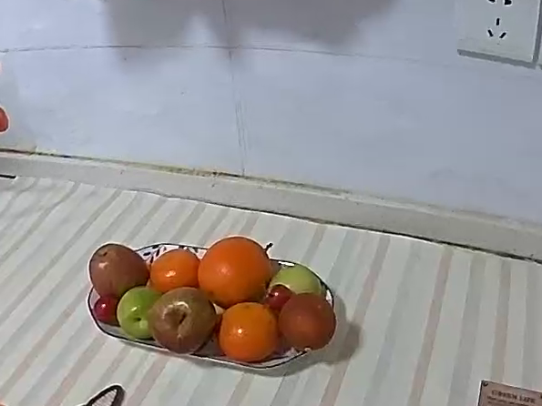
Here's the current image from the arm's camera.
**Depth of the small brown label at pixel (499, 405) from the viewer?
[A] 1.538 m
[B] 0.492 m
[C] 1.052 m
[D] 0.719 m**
B

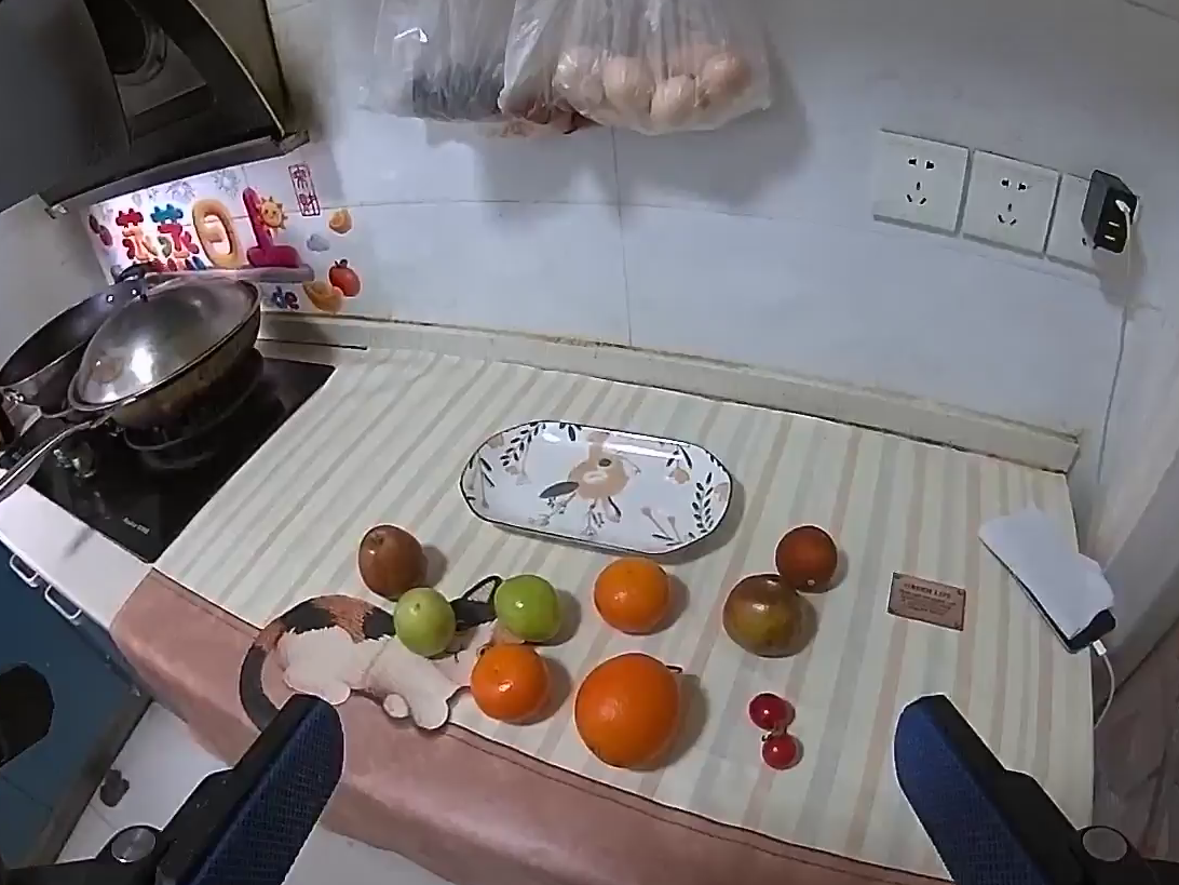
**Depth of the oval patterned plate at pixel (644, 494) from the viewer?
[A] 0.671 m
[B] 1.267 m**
A

